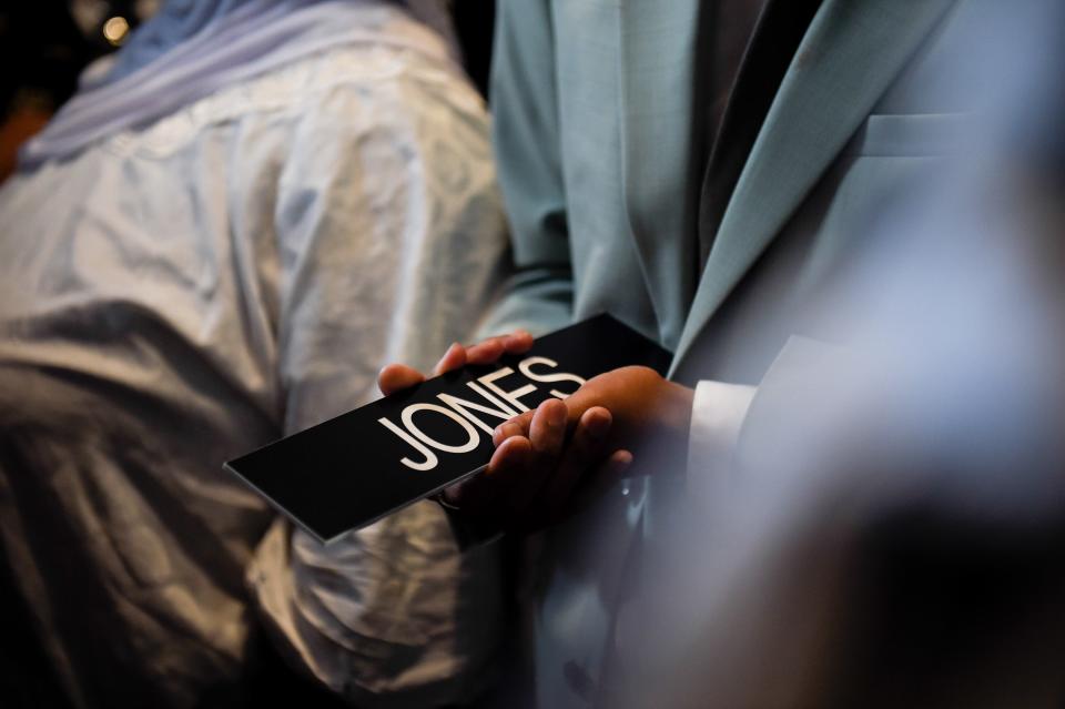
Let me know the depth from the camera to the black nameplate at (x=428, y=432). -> approximately 770 millimetres
